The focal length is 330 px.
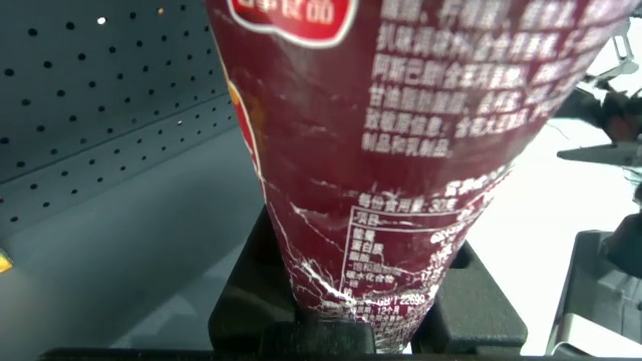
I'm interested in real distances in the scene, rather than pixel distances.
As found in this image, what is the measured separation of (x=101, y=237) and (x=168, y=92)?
158 millimetres

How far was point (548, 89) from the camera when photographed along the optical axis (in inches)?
1.53

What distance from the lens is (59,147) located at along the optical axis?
0.29 meters

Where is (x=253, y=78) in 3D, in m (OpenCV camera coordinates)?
(-0.009, -0.014, 0.044)

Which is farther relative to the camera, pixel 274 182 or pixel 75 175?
pixel 75 175

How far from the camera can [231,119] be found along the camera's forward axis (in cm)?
44.2

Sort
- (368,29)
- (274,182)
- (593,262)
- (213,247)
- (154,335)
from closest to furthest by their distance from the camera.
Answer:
(368,29) → (274,182) → (154,335) → (213,247) → (593,262)

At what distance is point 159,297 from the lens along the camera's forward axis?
0.908 ft

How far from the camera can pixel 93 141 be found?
31.2 cm

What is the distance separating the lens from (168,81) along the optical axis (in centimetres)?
34.1

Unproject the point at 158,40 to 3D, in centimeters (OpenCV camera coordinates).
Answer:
(-15.5, -13.7, 31.0)

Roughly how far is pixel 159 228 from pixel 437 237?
32.7 cm

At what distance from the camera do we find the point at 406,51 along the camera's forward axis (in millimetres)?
34

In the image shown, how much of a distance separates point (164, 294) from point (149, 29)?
23.6cm

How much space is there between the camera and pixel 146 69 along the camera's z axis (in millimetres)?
317

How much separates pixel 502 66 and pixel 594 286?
58.7 cm

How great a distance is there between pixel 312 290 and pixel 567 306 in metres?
0.52

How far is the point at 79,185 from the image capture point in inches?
12.64

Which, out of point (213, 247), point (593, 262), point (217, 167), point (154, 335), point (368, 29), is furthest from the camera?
point (593, 262)

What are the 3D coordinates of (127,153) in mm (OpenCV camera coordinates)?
(-205, -33, 346)

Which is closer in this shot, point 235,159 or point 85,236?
point 85,236

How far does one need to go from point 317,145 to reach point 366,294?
35mm
